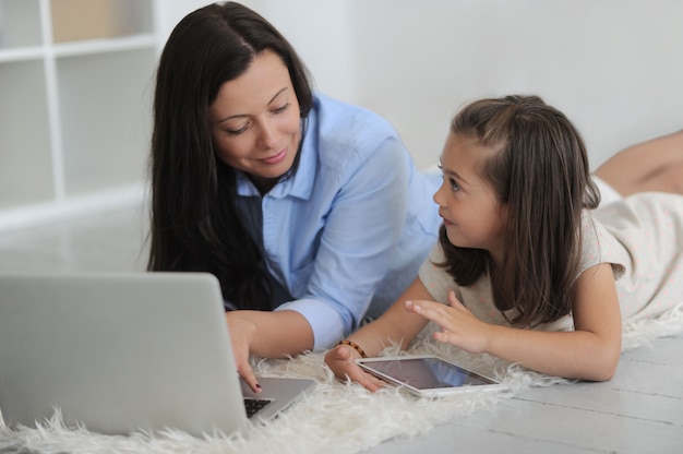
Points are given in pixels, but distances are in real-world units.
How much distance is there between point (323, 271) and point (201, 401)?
55cm

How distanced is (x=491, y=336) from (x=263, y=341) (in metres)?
0.36

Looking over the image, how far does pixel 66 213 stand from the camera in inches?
133

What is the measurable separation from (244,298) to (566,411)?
2.18 ft

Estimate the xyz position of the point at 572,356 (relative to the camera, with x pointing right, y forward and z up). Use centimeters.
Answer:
(33, 145, -18)

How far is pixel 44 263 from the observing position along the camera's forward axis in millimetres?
2701

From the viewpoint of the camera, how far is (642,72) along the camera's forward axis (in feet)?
9.31

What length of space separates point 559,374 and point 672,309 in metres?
0.44

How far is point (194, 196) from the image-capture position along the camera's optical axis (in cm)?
174

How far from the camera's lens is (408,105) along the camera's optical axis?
3.49 metres

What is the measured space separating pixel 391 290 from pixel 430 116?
1.61 metres

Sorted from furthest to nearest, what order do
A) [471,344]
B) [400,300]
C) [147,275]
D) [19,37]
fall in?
[19,37] > [400,300] > [471,344] > [147,275]

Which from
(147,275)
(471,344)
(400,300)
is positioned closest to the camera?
(147,275)

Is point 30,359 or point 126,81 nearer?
point 30,359

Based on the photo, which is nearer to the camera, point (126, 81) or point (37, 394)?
point (37, 394)

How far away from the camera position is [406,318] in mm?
1656

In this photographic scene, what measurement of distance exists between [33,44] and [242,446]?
2442 mm

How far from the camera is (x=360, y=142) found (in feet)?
5.80

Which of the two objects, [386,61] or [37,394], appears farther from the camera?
[386,61]

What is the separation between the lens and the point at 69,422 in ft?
4.34

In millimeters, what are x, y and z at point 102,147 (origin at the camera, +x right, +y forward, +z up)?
(-875, 3730, 289)

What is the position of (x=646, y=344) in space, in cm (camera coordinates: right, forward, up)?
(50, 168, -19)

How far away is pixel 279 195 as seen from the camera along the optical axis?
1.79 m
